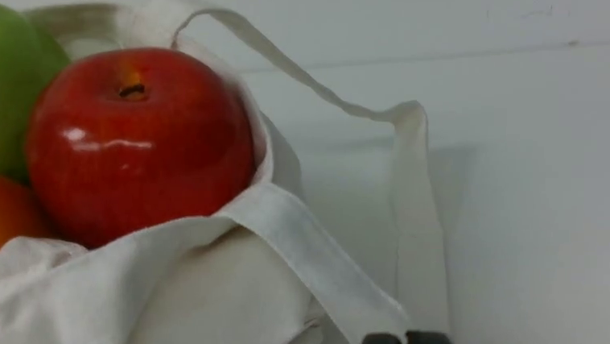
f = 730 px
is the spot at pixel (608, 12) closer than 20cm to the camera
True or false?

False.

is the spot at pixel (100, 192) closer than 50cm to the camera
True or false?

True.

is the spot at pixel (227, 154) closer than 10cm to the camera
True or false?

False.

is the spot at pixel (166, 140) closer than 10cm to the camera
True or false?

False.

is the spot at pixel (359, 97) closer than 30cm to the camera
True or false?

False.

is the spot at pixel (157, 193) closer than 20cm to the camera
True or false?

False.

